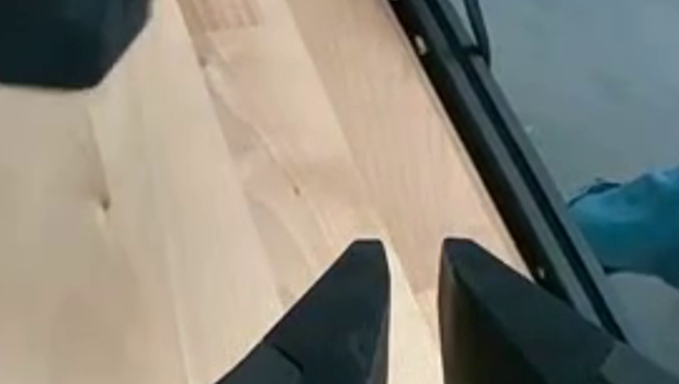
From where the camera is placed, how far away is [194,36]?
347mm

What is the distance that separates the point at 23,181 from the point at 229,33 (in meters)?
0.111

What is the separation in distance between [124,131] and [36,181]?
0.038 m

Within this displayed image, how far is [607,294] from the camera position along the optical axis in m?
0.318

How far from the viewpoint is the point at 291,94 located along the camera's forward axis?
0.342 m

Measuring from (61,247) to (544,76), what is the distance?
50.14 inches

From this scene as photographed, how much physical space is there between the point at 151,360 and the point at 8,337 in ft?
0.151

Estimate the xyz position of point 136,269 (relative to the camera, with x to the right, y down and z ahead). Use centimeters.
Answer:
(-7.1, 2.7, 28.5)

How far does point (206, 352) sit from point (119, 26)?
127mm

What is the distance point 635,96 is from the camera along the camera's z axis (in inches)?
57.75

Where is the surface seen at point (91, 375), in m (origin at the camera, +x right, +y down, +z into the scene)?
(-0.080, 0.058, 0.262)

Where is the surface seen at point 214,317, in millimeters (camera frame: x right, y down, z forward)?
(-43, 43, 282)

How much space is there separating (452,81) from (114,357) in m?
0.184

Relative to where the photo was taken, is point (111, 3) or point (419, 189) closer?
point (111, 3)

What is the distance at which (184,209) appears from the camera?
0.989 ft

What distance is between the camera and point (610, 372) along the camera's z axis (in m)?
0.070

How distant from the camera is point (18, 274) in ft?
0.900

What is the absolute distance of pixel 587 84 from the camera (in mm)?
1463

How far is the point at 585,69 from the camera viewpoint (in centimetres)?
148.2
